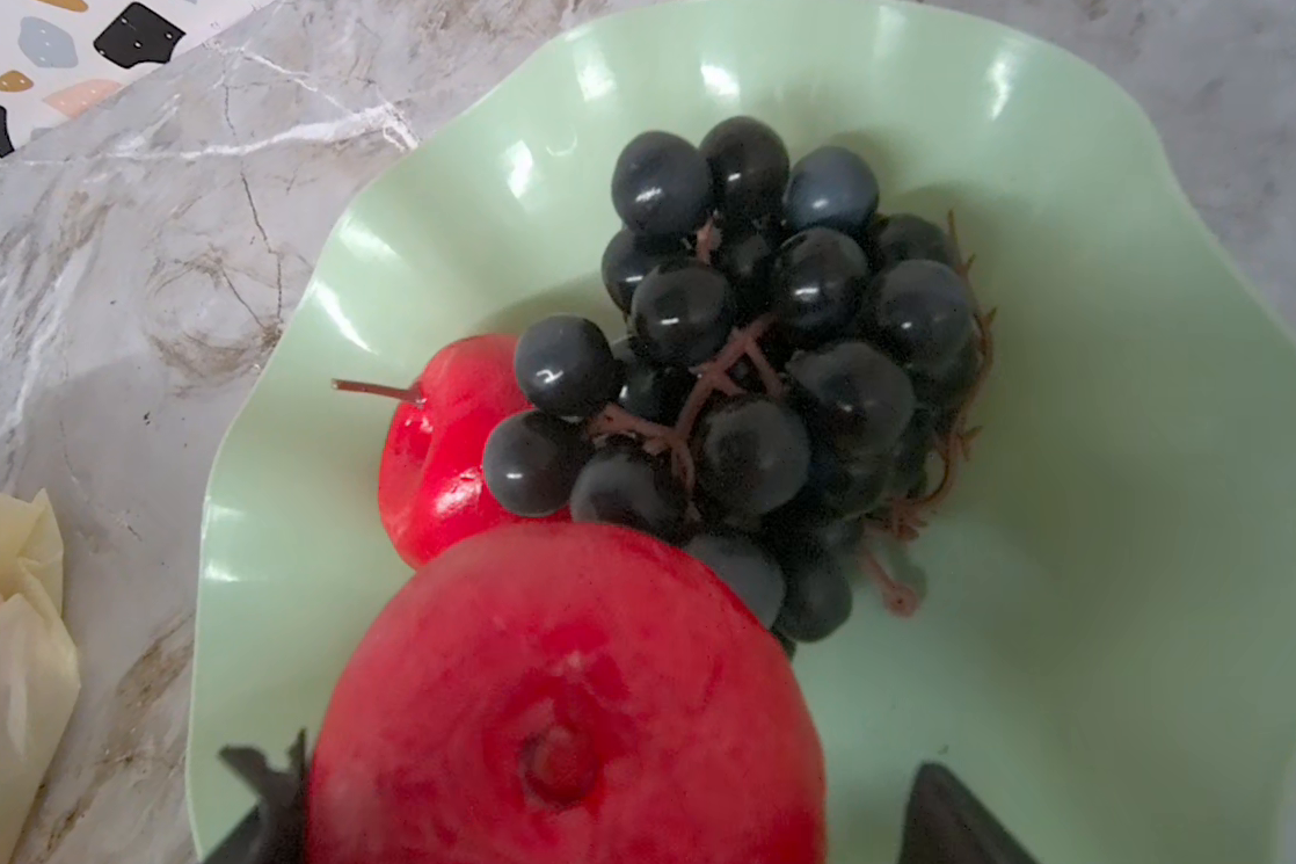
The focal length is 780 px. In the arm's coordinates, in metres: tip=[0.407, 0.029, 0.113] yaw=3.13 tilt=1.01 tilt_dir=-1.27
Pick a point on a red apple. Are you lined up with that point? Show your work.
Red apple: pixel (545, 639)
Going straight down, the gripper lands at: (619, 810)
Offset right in the image ≈ 0.005 m (measured parallel to the ground, though from here the point appears left of the landing spot)
Offset up in the image ≈ 0.014 m
Image right, in the arm's axes = (cos(yaw), sin(yaw)) = (cos(3.13), sin(3.13)) = (-1.000, 0.012)
Image up, in the arm's axes = (-sin(yaw), cos(yaw)) = (-0.012, -1.000)
Move = offset right × image right + offset up × image up = 0.005 × (-1.000, 0.012) + 0.014 × (-0.012, -1.000) = (-0.005, -0.014) m
Goal = tip + move = (0.407, 0.029) + (-0.005, -0.014) = (0.402, 0.015) m
Distance to move = √((-0.005)² + (-0.014)²) = 0.015 m
Lined up (within 0.02 m)? 0.015 < 0.02, so yes
